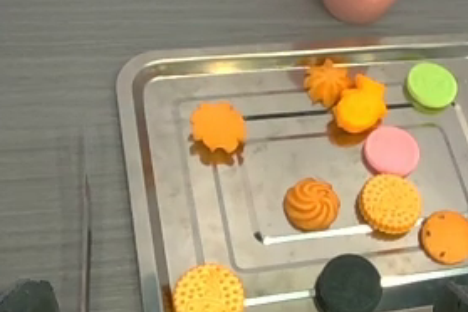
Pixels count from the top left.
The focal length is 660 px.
Prompt: What's smaller in real life, the orange flower cookie at x=388, y=203 or the tray at x=202, y=207?
Response: orange flower cookie

Prompt: Taking the orange flower cookie at x=388, y=203 as the fixed target, in which direction, right or left, must the tray at x=202, y=207 travel within the frame?
Response: right

Prompt: With fingers that open to 4 inches, is the orange swirl cookie at x=311, y=203 too wide for the gripper to close around it? True or false?
Response: false

Prompt: Is the orange swirl cookie at x=311, y=203 to the left or right of the tray at x=202, y=207 in the image?
Response: right

